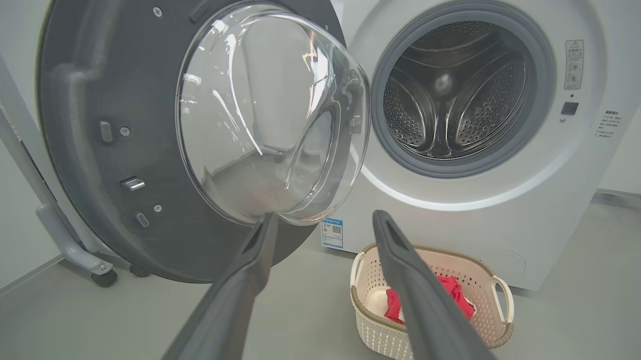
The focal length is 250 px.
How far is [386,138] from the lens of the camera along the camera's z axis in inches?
22.95

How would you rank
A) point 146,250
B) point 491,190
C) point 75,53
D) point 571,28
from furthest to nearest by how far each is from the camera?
point 491,190, point 571,28, point 146,250, point 75,53

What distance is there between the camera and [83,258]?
581mm

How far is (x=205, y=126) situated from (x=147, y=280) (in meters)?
0.528

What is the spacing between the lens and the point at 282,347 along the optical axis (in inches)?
19.42

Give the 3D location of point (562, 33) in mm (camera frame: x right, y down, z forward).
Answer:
(408, -270, 389)

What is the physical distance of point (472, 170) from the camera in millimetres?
549

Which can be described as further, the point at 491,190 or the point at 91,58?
the point at 491,190

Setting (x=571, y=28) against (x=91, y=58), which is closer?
(x=91, y=58)

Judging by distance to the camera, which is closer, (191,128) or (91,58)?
(91,58)

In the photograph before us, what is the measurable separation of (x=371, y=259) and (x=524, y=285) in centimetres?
42.8

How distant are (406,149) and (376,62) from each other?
0.668 feet

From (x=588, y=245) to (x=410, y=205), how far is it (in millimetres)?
807

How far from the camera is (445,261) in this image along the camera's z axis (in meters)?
0.577

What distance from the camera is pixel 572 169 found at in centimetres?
46.0

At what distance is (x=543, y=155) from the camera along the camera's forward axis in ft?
1.566

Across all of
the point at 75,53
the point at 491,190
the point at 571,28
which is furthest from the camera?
the point at 491,190

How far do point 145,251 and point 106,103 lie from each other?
0.432ft

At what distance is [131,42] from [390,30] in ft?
1.492

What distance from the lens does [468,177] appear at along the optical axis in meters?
0.559

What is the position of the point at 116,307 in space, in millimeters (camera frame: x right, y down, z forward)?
(-439, 249, 504)

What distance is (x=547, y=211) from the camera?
51.5 centimetres

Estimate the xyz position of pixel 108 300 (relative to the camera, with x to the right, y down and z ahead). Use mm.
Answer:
(-465, 237, 514)
